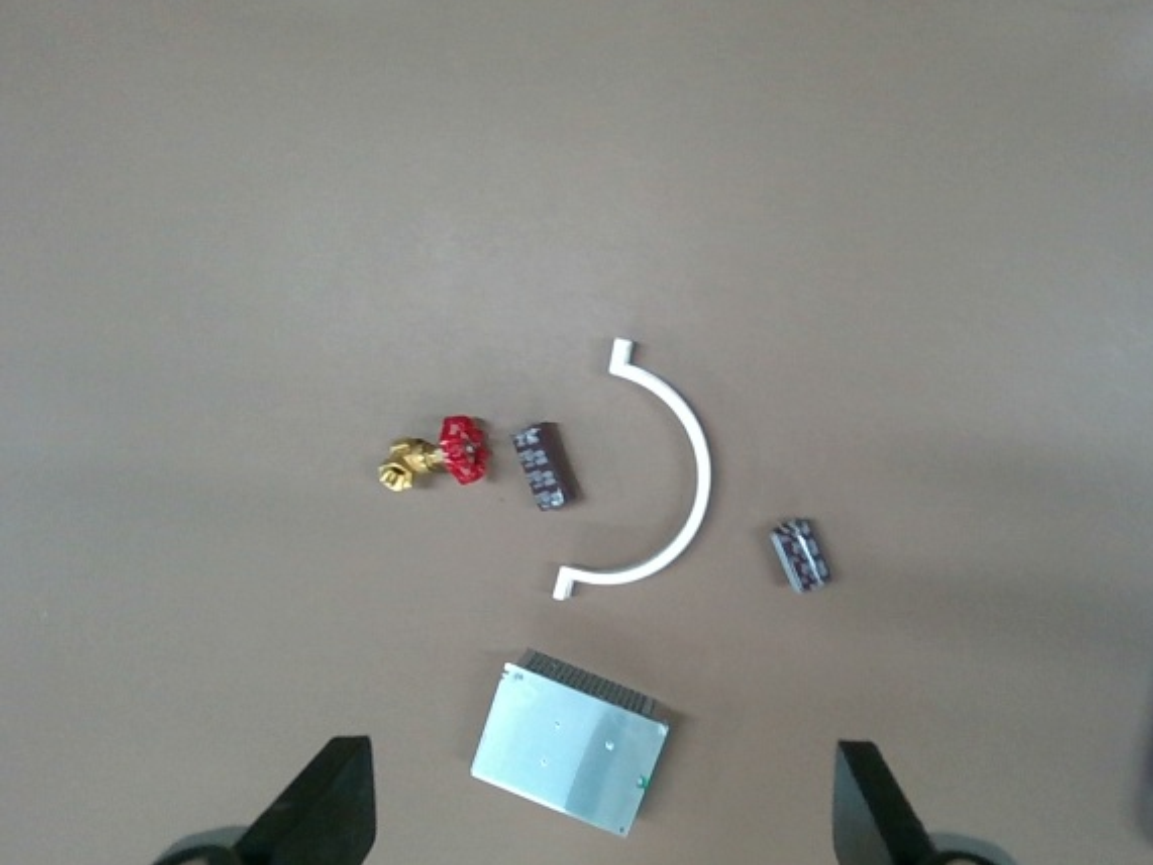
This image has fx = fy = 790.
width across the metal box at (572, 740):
5.1 inches.
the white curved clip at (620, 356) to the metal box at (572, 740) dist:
11.3 inches.
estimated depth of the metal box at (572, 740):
23.1 inches.
